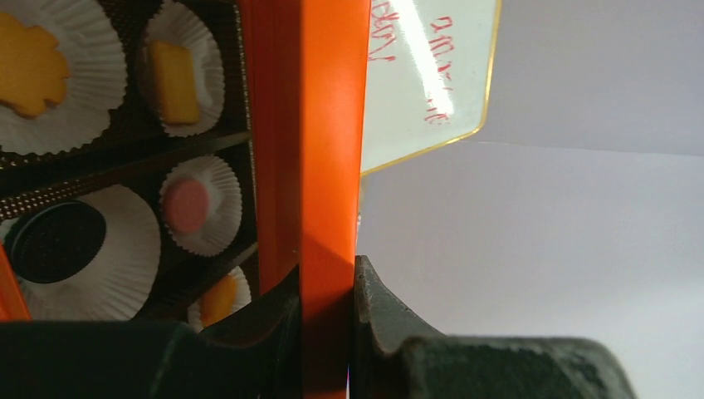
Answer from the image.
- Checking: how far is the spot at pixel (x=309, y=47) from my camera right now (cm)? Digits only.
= 7.6
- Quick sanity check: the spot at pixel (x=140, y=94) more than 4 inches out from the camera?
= yes
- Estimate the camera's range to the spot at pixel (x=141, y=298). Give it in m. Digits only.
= 0.238
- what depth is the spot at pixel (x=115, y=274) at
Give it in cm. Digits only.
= 23.0
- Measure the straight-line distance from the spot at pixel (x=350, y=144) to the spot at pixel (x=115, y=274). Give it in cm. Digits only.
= 22.0
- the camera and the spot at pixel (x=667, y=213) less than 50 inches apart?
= yes
